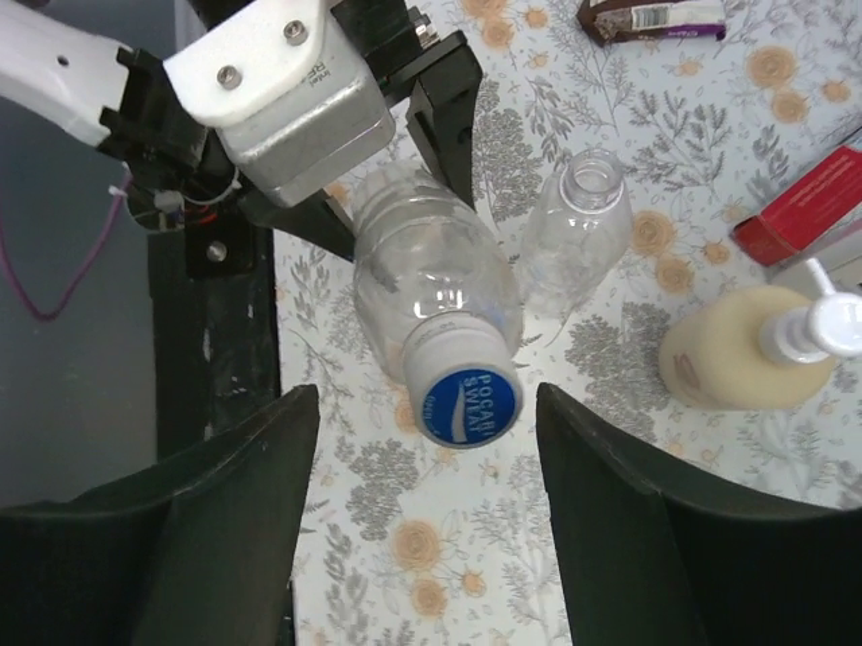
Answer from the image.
Is it true that the beige pump soap bottle @ x=758, y=350 is anywhere but the right half of the image?
Answer:
No.
Does the beige pump soap bottle @ x=758, y=350 appear somewhere other than right of the photo's centre?
Answer:
No.
